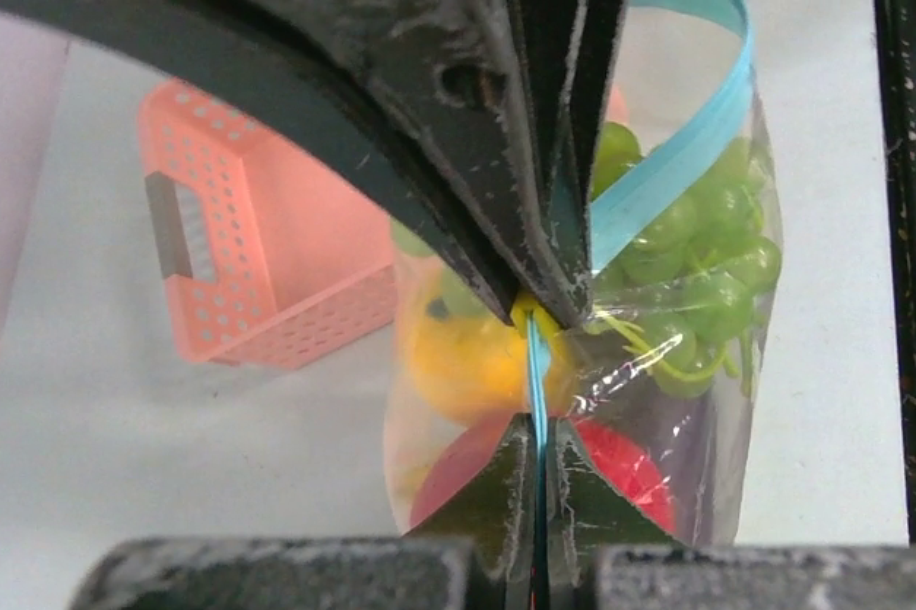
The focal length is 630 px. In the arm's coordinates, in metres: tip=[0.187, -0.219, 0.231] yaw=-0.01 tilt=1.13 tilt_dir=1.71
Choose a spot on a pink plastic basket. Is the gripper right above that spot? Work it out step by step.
Pink plastic basket: pixel (275, 244)
Where the gripper would land: (672, 470)
Offset right in the image ≈ -0.289 m
Offset up in the image ≈ 0.174 m
Image right, in the arm's axes = (cos(yaw), sin(yaw)) = (cos(-0.01), sin(-0.01)) = (1.000, -0.010)
Image up, in the arm's axes = (-sin(yaw), cos(yaw)) = (0.010, 1.000)
Move = offset right × image right + offset up × image up = -0.289 × (1.000, -0.010) + 0.174 × (0.010, 1.000) = (-0.287, 0.177) m
Target = tip + move = (0.187, -0.219) + (-0.287, 0.177) = (-0.100, -0.042) m
Length of the move = √((-0.287)² + 0.177²) = 0.337 m
Lined up (within 0.02 m)? 0.337 ≥ 0.02, so no
